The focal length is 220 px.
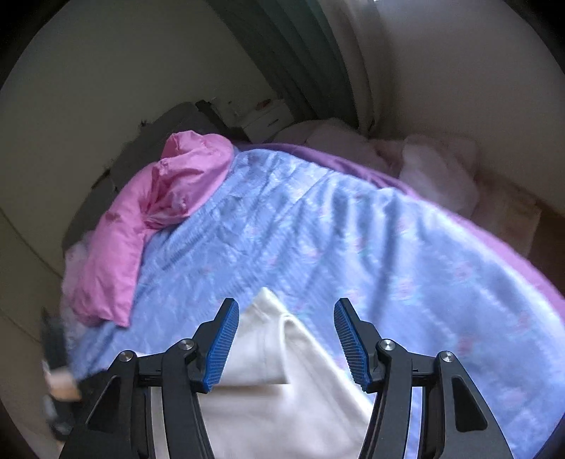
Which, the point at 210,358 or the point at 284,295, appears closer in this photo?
the point at 210,358

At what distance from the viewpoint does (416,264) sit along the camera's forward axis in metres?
0.187

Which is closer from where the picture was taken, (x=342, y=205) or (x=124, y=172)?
(x=342, y=205)

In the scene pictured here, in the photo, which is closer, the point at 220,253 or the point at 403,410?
the point at 403,410

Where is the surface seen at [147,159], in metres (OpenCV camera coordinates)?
(-1.054, -0.639, 1.326)

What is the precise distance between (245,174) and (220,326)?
0.501 meters

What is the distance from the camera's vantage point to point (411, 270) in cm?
18.8

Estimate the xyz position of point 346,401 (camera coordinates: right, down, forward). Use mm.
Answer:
(54, 141, 150)

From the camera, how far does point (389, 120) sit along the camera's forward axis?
0.979m

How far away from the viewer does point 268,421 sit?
165 millimetres

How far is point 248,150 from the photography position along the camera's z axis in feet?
2.045

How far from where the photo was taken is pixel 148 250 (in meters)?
0.536

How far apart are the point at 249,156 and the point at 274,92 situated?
1603 millimetres

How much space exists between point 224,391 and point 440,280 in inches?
10.16

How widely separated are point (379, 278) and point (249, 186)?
1.201ft

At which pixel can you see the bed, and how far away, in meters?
(388, 247), 0.216 meters

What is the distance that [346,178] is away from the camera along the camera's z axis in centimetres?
31.6

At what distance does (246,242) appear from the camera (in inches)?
13.94

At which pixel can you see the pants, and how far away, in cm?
(283, 399), 17.5 cm
